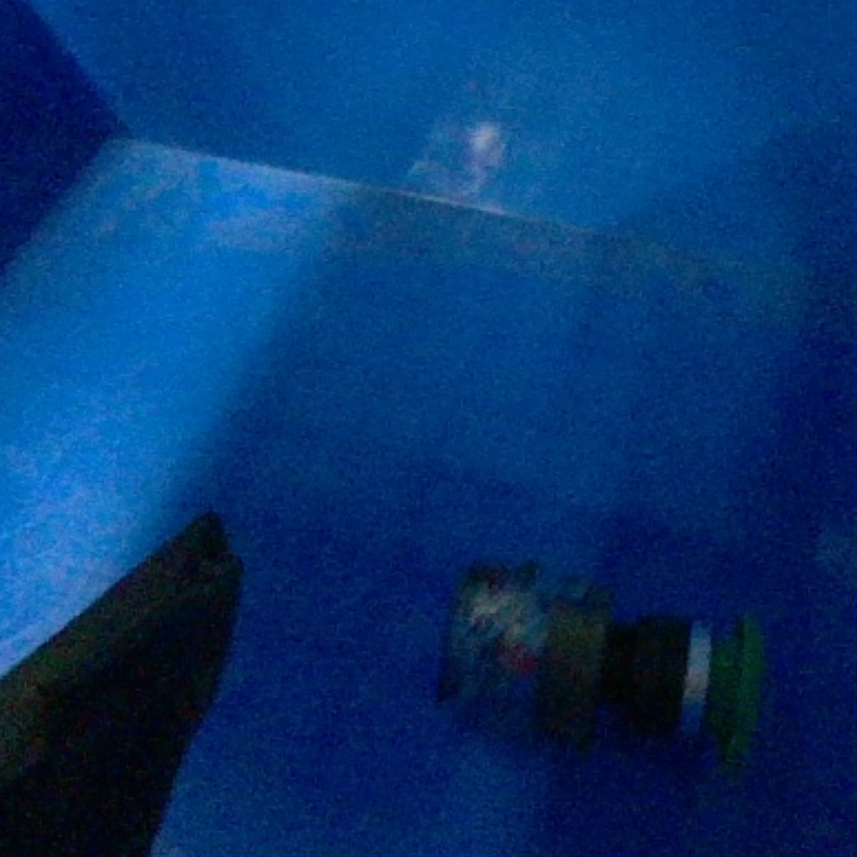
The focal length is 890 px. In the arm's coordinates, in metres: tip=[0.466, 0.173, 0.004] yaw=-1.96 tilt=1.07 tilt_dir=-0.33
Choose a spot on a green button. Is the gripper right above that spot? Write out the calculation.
Green button: pixel (614, 663)
Where the gripper would land: (583, 717)
Error right in the image ~ 0.009 m
Error up in the image ~ 0.013 m
Image right, in the arm's axes = (cos(yaw), sin(yaw)) = (cos(-1.96), sin(-1.96)) = (-0.379, -0.925)
Image up, in the arm's axes = (-sin(yaw), cos(yaw)) = (0.925, -0.379)
Move = error right * image right + error up * image up = 0.009 * (-0.379, -0.925) + 0.013 * (0.925, -0.379) = (0.009, -0.013) m
Target = tip + move = (0.466, 0.173) + (0.009, -0.013) = (0.475, 0.160) m
Distance to move = sqrt(0.009**2 + (-0.013)**2) = 0.016 m
Lined up (within 0.02 m)? 0.016 < 0.02, so yes
